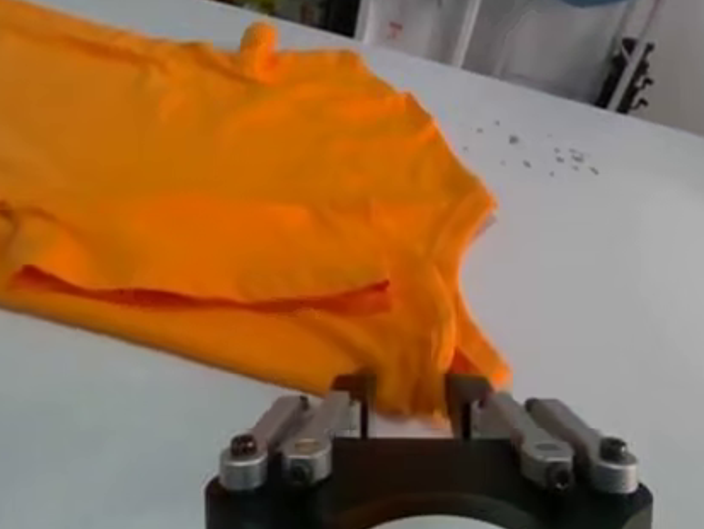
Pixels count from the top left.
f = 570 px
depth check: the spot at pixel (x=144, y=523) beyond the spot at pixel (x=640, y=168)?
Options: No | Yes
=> No
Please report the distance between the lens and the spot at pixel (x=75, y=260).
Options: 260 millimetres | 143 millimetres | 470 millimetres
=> 260 millimetres
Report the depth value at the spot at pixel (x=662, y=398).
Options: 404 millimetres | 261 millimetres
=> 261 millimetres
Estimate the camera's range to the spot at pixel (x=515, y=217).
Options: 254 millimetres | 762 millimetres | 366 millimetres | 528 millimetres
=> 366 millimetres
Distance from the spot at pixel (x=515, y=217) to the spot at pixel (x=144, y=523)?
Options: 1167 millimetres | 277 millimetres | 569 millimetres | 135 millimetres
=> 277 millimetres
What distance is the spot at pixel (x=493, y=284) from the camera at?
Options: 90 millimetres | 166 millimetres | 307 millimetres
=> 307 millimetres
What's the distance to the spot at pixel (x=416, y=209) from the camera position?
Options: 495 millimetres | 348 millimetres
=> 348 millimetres
